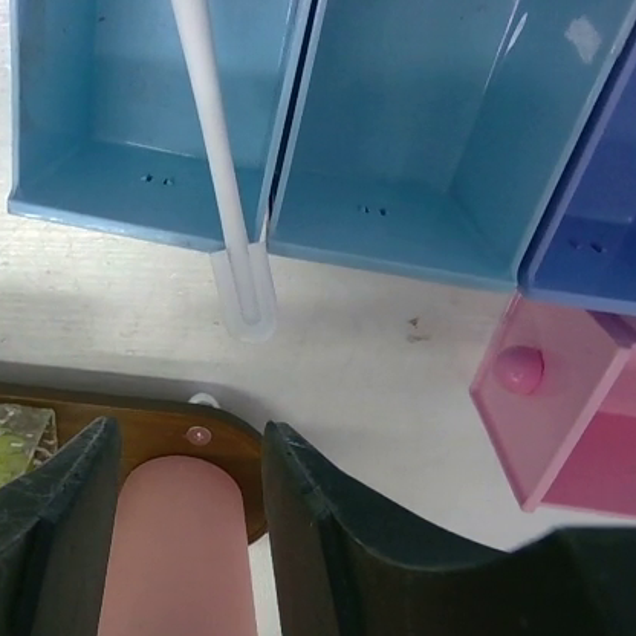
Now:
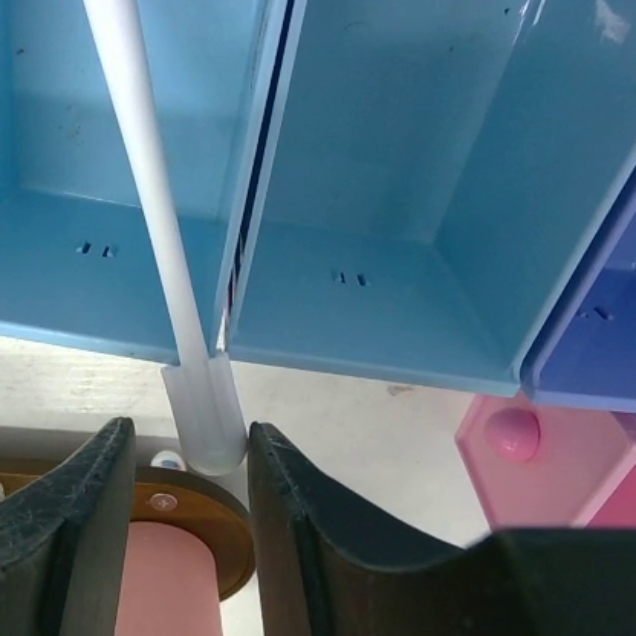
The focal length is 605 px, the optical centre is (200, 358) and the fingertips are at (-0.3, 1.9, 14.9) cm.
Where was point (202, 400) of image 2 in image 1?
[242, 280]
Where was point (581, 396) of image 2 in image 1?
[572, 295]
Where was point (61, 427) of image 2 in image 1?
[107, 368]
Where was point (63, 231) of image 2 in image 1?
[129, 167]
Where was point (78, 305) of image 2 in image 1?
[142, 209]
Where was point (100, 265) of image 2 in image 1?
[161, 188]
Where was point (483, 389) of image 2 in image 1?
[486, 290]
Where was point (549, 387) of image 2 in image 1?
[543, 286]
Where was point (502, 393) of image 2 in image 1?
[501, 293]
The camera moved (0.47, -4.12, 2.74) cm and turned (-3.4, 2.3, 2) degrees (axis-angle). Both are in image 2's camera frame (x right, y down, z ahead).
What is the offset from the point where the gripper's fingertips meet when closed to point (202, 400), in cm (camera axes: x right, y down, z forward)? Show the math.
Same point in image 1: (242, 280)
Lens distortion: small
With the camera's turn undone = (242, 280) rotated by (3.4, -2.3, -2) degrees = (215, 242)
Disparity in y = 242 - 400 = -158 px
Pixels from centre = 242 - 358 = -116 px
Depth = (focal length * move down - pixels from centre * move ahead) / disparity = (605 * (-4.12) - (-116) * 2.74) / (-158) = (-2492.6 - (-317.84)) / (-158) = -2174.76 / (-158) = 13.8 cm
Right of the camera = (x - centre x) * depth / focal length = (202 - 200) * 13.8 / 605 = 0.0 cm
Down from the camera = (y - centre y) * depth / focal length = (400 - 358) * 13.8 / 605 = 1.0 cm
Offset = (right, down, depth) - fingertips = (0.0, 1.0, 13.8) - (-0.3, 1.9, 14.9) = (0.3, -0.9, -1.1) cm
If I closed now, would that point be between the fingertips? maybe
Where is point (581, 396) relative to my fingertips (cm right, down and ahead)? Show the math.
Same point in image 1: (572, 295)
Lens distortion: small
With the camera's turn undone = (572, 295) rotated by (3.4, -2.3, -2) degrees = (539, 248)
Disparity in y = 248 - 396 = -148 px
Pixels from centre = 248 - 358 = -110 px
Depth = (focal length * move down - pixels from centre * move ahead) / disparity = (605 * (-4.12) - (-110) * 2.74) / (-148) = (-2492.6 - (-301.4)) / (-148) = -2191.2 / (-148) = 14.8 cm
Right of the camera ≈ 9.5 cm
Down from the camera ≈ 0.9 cm
Offset = (right, down, depth) - fingertips = (9.5, 0.9, 14.8) - (-0.3, 1.9, 14.9) = (9.8, -1.0, -0.1) cm
If I closed now, would that point be between the fingertips? no
